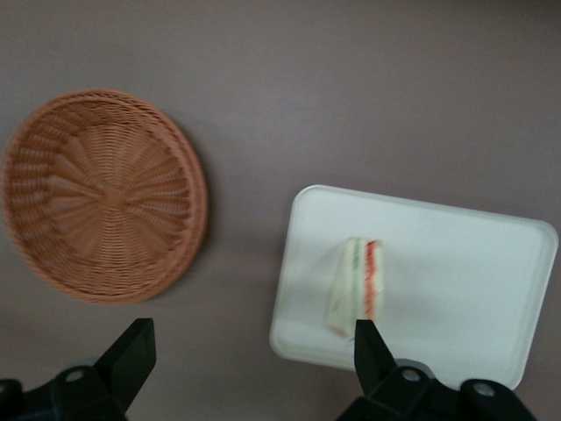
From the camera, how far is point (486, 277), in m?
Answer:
Maybe 0.49 metres.
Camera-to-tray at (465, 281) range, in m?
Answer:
It's 0.50 metres away.
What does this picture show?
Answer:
A robot gripper is above a grey surface with a round woven container on the left and a white rectangular tray holding a sandwich-like item on the right.
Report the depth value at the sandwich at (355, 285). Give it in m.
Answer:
0.47 metres from the camera.
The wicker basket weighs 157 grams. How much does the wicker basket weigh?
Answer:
The wicker basket weighs 157 grams.
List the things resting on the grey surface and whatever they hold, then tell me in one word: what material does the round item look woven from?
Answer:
Wicker
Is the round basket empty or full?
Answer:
The round basket is empty.
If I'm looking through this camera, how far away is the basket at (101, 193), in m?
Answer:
Close to 0.50 metres.
